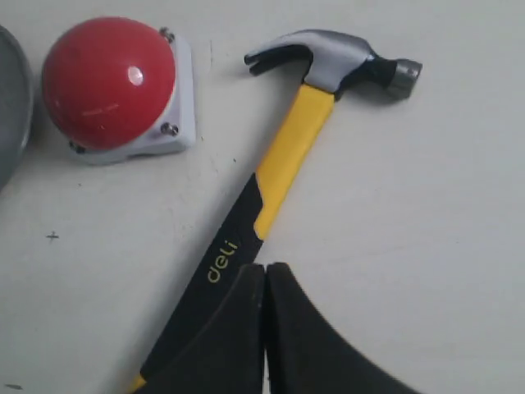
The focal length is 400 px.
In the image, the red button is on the left.
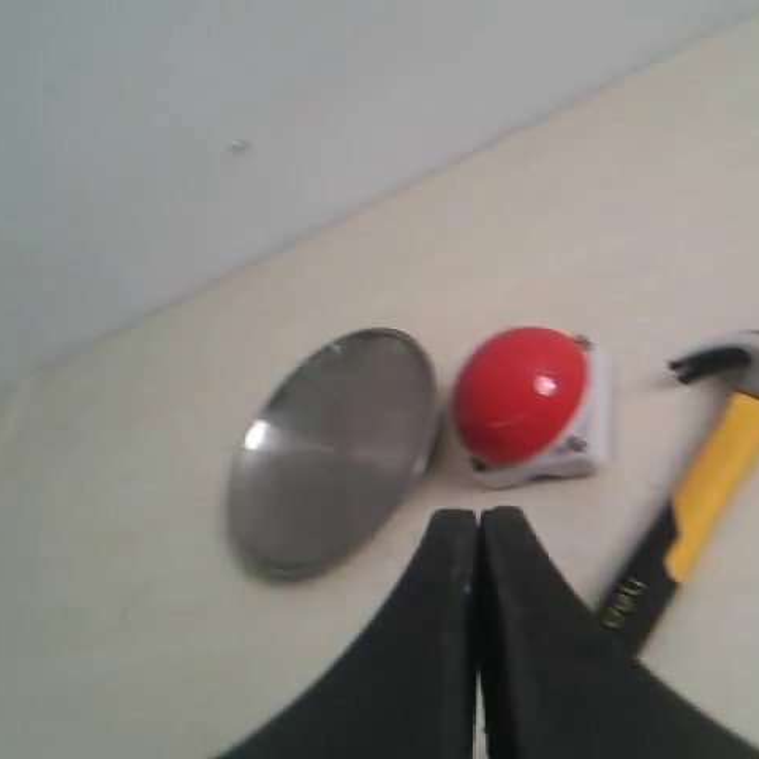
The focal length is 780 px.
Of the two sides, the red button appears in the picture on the right.
